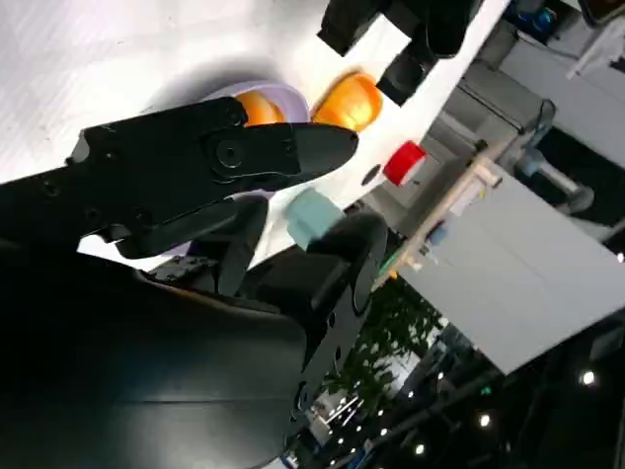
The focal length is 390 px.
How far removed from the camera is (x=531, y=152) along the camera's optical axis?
7.813ft

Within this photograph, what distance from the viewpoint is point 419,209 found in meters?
2.193

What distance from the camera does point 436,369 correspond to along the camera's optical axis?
4.831 m

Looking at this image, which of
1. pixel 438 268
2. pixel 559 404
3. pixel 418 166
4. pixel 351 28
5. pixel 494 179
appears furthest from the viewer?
pixel 559 404

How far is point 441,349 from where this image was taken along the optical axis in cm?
472.3

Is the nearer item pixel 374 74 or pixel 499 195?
pixel 374 74

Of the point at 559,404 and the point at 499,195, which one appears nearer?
the point at 499,195

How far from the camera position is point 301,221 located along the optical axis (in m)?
0.574

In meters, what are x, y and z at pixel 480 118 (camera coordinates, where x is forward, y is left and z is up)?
(2.060, -0.896, 0.619)

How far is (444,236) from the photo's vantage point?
238.6 cm

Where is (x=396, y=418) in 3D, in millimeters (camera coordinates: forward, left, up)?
(5019, -1100, -2414)

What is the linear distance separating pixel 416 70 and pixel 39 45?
0.223m

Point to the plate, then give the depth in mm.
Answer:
(288, 95), 344 mm

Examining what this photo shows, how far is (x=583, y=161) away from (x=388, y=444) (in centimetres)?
421.8

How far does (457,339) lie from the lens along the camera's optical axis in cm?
460.0

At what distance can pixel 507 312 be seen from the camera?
8.071ft

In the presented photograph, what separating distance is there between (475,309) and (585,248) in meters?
0.758

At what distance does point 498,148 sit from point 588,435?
2748mm
